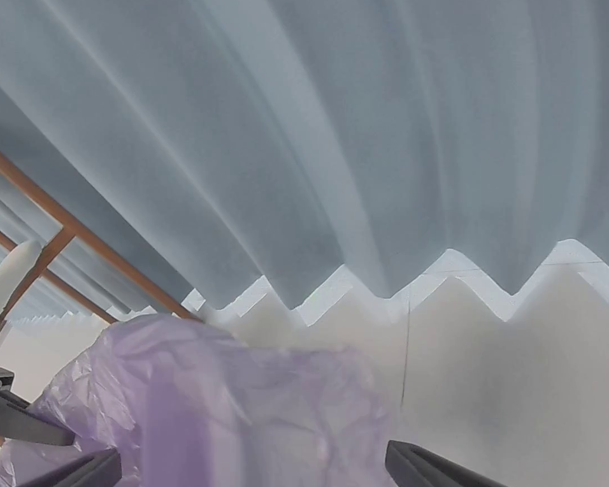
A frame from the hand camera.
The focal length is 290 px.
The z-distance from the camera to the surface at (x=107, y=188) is 435 mm.
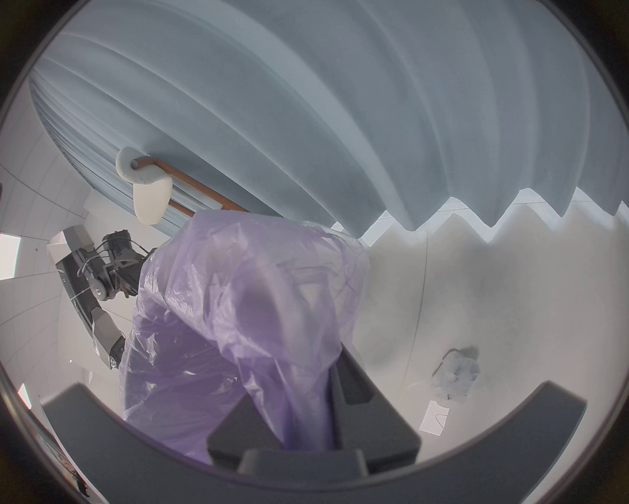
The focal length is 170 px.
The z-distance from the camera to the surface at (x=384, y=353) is 352 mm.
